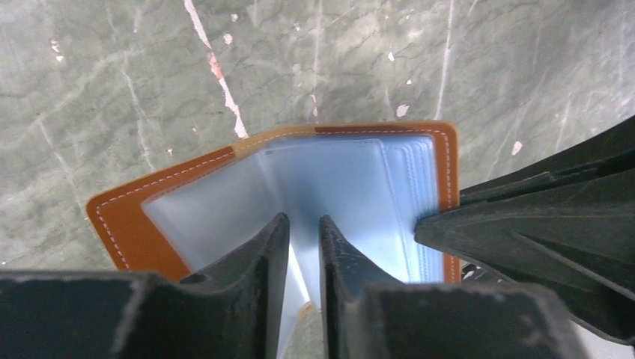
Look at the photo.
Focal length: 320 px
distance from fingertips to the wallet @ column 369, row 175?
Approximately 37 mm

